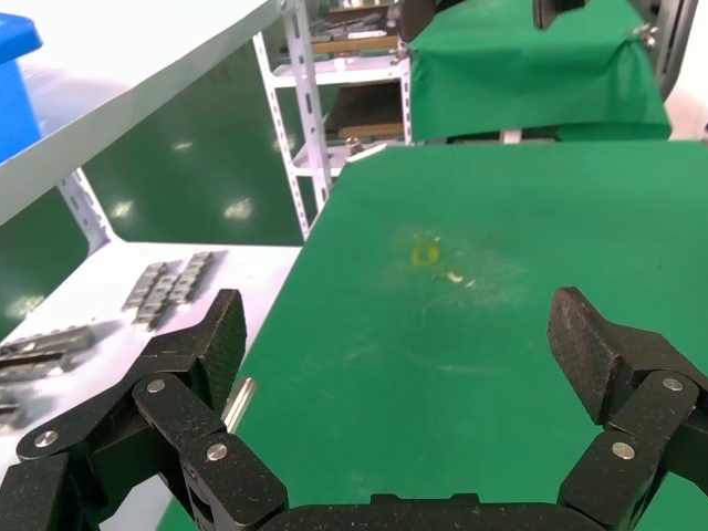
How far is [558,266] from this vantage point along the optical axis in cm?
58.0

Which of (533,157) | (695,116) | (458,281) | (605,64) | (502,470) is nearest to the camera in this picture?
(502,470)

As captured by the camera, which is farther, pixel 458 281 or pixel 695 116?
pixel 695 116

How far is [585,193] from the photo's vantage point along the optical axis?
0.69 meters

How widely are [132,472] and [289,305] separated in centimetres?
47.2

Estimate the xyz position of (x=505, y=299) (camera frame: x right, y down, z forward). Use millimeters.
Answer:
(173, 39, 548)

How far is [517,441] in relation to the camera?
41.4 cm

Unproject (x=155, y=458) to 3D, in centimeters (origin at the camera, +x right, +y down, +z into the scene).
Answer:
(-4.3, 4.2, 10.4)

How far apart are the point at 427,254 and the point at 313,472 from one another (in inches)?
12.37

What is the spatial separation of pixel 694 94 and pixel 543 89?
43.99 inches

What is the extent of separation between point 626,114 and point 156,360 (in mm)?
1687

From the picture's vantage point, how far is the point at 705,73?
2091mm

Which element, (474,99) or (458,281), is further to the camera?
(474,99)

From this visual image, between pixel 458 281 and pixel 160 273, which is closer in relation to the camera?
pixel 458 281

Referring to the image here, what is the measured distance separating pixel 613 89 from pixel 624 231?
106.5 centimetres

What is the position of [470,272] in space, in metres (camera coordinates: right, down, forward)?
(0.143, 0.009, 0.588)

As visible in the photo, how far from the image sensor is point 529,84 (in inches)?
62.82

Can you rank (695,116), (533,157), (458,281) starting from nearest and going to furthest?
1. (458,281)
2. (533,157)
3. (695,116)

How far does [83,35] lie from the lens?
1.574 ft

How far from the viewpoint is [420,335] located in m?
0.52

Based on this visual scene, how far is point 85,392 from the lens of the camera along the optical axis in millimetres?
640

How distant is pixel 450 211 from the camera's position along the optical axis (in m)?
0.69

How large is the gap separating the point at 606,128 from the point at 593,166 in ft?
3.17
